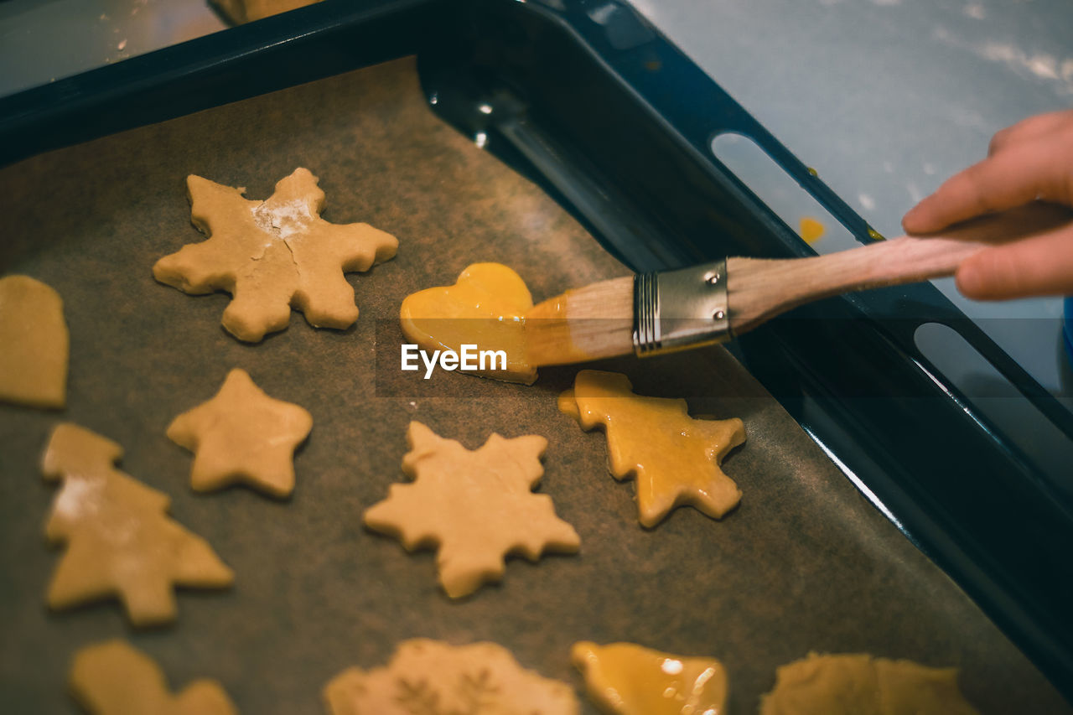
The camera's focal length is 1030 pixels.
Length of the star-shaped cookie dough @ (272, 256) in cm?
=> 7.7 cm
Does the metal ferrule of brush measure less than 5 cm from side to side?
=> yes
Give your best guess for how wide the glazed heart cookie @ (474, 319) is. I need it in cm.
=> 4.1 cm
